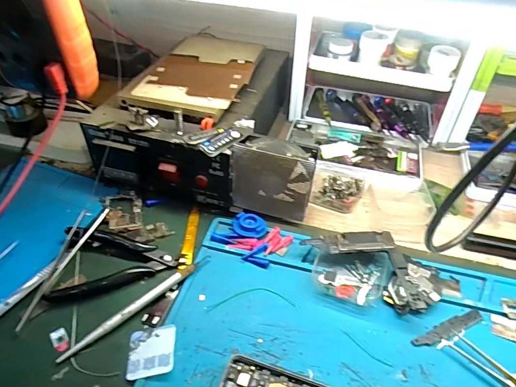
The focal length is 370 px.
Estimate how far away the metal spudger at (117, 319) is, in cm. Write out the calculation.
Opposite edges: (55, 362), (196, 264)
Actual span ~ 14.6 cm
Apparent span = sqrt((196 - 55)**2 + (362 - 264)**2) = 172 px
Distance from the camera = focal length * actual span / apparent span = 370 * 14.6 / 172 = 31.4 cm
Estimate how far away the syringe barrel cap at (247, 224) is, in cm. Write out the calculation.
Opposite edges: (232, 225), (266, 225)
Actual span ~ 3.6 cm
Apparent span = 266 - 232 = 34 px
Distance from the camera = focal length * actual span / apparent span = 370 * 3.6 / 34 = 39.2 cm
